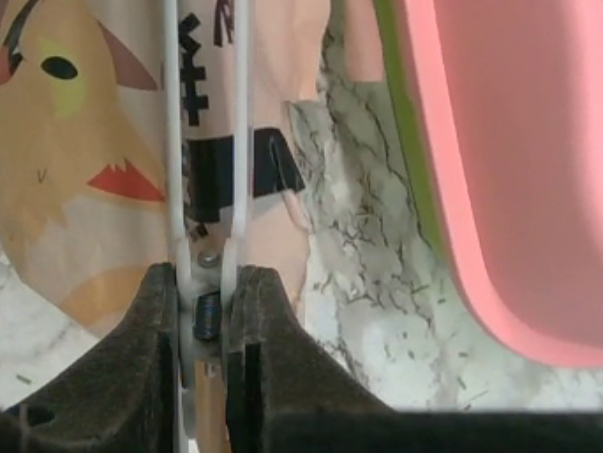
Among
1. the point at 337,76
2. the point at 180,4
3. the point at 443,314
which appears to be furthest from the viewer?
the point at 443,314

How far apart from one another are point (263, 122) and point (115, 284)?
74mm

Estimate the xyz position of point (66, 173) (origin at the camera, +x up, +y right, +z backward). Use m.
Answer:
(0.016, -0.073, -0.210)

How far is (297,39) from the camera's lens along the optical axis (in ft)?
0.747

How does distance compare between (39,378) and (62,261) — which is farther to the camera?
(39,378)

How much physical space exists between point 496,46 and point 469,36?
0.013m

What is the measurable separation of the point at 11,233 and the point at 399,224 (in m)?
0.206

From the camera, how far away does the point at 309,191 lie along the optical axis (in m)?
0.349

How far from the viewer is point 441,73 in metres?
0.274

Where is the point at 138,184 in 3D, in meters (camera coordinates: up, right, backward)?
(0.013, -0.049, -0.204)

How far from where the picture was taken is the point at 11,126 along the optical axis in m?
0.215

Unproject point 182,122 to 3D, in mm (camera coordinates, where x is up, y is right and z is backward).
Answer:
(24, -27, -156)

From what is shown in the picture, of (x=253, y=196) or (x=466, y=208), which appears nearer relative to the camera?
(x=253, y=196)

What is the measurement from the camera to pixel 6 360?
0.311 m

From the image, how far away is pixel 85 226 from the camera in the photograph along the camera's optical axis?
0.212m

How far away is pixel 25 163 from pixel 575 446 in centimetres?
20.9

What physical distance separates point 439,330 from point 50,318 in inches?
7.94

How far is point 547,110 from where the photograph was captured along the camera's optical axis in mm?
237

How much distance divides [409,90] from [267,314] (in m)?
0.186

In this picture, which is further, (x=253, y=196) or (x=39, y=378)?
(x=39, y=378)

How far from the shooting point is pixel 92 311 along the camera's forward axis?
215 millimetres

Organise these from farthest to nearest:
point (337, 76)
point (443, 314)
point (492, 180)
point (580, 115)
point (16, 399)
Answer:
point (443, 314), point (337, 76), point (16, 399), point (492, 180), point (580, 115)

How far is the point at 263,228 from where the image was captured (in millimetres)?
173
